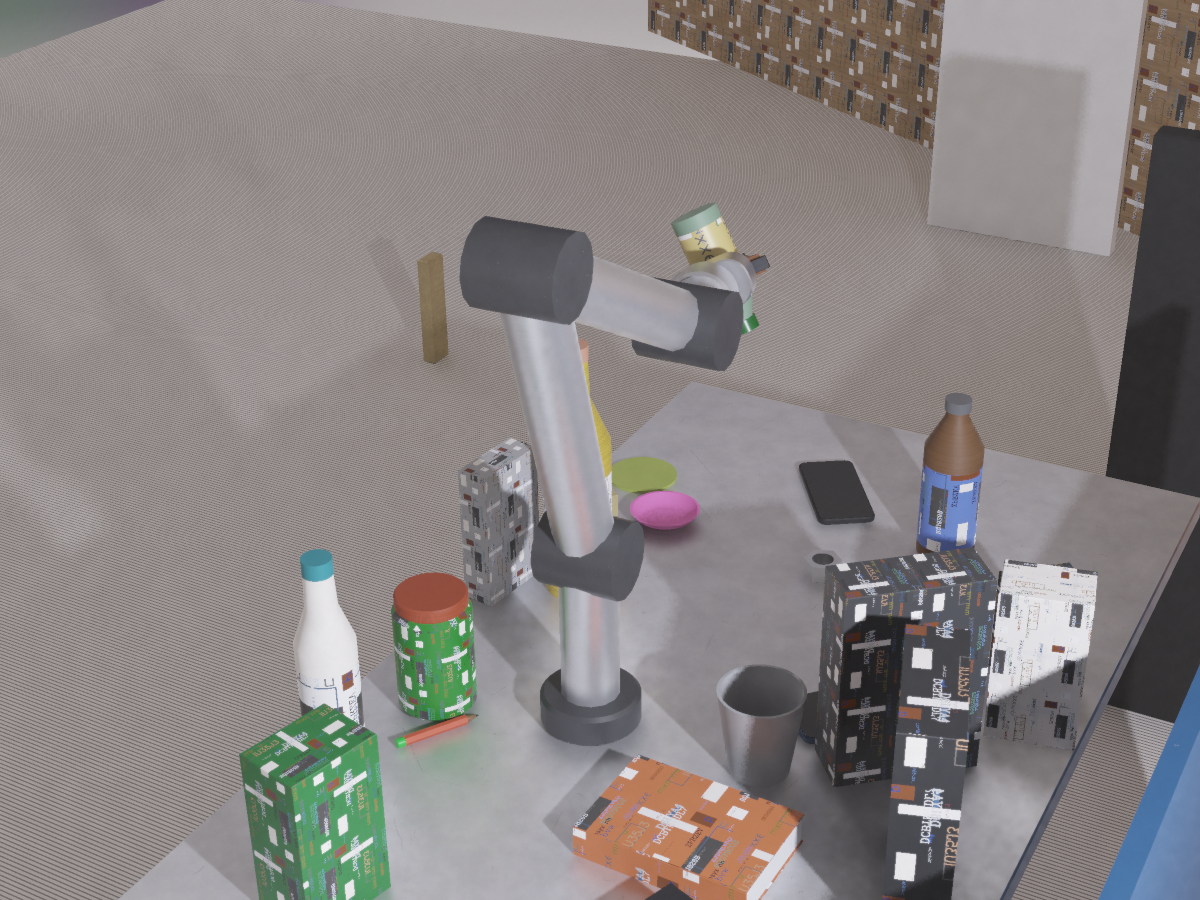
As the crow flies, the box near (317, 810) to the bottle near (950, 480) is 0.86 metres.
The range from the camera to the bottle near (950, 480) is 2.01 metres.
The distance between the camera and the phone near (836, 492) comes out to 2.20 metres.
